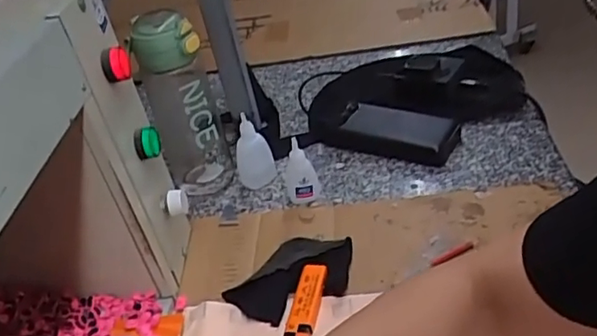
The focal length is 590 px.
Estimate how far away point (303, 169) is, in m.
0.642
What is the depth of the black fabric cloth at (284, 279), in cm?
55.3
